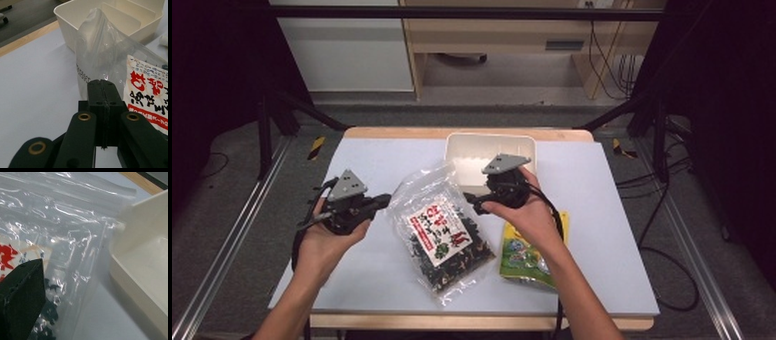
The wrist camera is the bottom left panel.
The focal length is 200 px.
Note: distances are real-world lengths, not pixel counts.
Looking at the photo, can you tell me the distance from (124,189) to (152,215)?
16.3cm

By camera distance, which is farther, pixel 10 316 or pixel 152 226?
pixel 152 226

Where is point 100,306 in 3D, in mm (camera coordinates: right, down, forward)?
(20, 62, 240)

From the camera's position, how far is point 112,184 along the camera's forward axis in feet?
1.346

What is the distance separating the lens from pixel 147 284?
10.12 inches

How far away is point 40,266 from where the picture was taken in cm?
9.2

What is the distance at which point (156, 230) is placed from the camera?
29.1 centimetres

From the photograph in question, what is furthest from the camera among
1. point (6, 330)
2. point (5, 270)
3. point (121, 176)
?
point (121, 176)

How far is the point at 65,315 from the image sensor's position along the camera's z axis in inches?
9.15

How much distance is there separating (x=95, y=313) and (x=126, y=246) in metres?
0.100

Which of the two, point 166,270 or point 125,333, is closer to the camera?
point 125,333

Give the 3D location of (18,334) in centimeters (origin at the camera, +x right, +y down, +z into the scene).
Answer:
(-2.3, 2.7, 7.0)

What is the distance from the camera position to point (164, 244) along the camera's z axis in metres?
0.303

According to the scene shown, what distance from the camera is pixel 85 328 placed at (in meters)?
0.223

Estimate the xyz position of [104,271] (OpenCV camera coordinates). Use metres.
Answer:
(0.028, 0.021, 0.273)

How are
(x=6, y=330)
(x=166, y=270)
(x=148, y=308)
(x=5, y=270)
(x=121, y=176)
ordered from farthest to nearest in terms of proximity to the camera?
(x=121, y=176) > (x=166, y=270) > (x=148, y=308) > (x=5, y=270) > (x=6, y=330)

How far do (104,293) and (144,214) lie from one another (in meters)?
0.112

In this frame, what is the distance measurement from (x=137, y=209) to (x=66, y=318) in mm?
152

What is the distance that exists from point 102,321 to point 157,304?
0.233ft

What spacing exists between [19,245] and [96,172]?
1.084 feet

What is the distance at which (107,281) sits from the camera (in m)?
0.263

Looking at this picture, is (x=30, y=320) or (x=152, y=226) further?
(x=152, y=226)

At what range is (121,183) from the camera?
417 millimetres
